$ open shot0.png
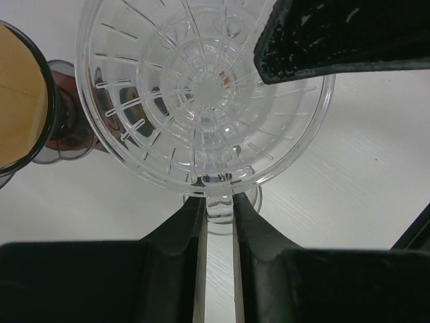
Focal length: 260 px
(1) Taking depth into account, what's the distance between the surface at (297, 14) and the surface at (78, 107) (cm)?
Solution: 22.2 cm
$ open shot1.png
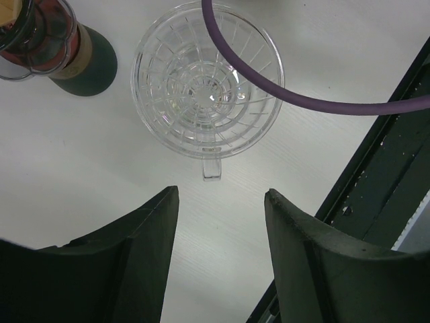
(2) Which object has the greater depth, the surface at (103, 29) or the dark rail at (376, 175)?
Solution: the dark rail at (376, 175)
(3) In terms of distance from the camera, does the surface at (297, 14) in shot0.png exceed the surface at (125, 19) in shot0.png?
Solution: nope
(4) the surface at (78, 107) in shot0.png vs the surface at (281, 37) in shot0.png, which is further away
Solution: the surface at (78, 107) in shot0.png
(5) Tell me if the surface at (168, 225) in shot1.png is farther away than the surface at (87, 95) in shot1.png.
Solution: nope
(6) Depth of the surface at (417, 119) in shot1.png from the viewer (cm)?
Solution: 41.8 cm
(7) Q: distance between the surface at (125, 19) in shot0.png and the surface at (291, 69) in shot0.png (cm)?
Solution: 7.6 cm
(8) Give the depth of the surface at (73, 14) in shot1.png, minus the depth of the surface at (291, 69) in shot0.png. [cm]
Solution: 15.3 cm
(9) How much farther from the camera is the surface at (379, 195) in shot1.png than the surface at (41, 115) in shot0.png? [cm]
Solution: 26.9 cm
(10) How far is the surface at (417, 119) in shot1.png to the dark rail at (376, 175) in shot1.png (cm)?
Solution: 11.1 cm
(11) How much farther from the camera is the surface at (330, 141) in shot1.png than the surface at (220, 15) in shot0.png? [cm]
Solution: 28.7 cm
